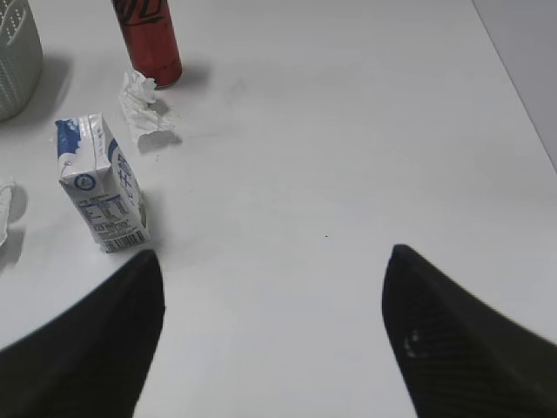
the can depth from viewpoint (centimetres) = 46
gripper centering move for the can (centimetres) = left 13, up 3
